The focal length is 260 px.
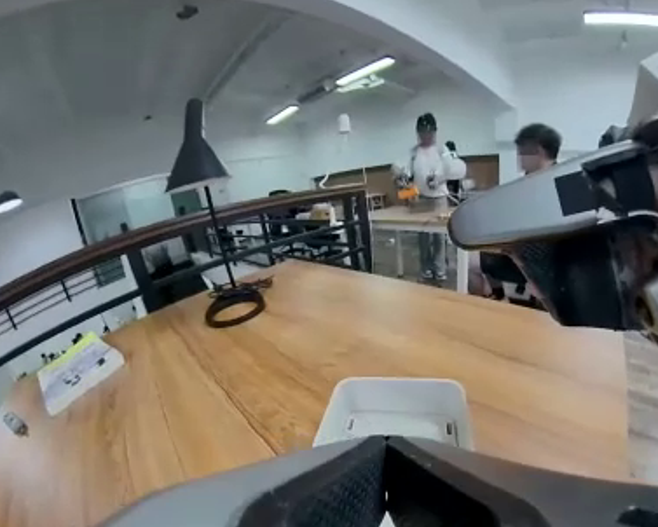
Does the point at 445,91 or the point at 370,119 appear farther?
the point at 370,119

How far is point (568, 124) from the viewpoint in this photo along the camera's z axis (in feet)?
9.461

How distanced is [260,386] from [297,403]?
7.3 cm

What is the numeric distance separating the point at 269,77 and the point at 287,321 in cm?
581.9

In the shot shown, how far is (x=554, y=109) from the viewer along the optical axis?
2.973 meters

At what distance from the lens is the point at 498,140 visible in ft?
11.893

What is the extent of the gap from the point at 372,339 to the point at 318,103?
722.0cm

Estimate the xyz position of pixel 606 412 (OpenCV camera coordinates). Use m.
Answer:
(0.301, 0.155, 0.161)

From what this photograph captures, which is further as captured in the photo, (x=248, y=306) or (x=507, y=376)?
(x=248, y=306)

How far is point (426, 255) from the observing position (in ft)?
9.550

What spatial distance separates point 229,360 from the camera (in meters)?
0.428

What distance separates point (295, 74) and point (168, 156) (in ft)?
10.883

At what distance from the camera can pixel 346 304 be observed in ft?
1.835

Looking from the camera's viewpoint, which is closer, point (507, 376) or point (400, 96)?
point (507, 376)

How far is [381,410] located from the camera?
24.3 centimetres

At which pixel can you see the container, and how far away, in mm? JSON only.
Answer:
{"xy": [391, 409], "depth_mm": 238}

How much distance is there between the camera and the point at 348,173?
19.930 ft

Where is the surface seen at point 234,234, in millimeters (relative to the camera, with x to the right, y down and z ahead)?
(-1545, -490, 4393)
